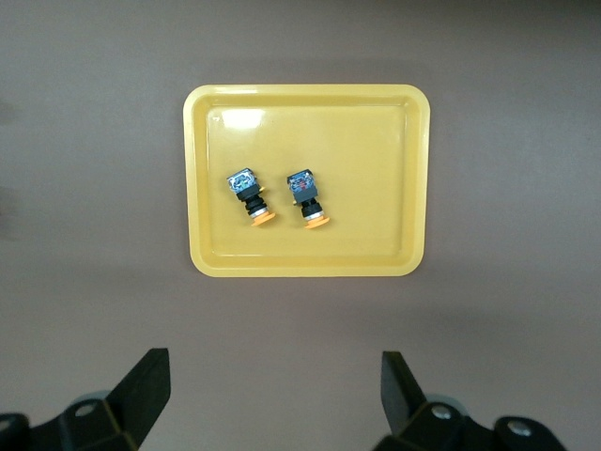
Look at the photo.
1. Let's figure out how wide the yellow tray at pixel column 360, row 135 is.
33.2 cm
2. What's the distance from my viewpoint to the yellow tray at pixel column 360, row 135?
52.0 cm
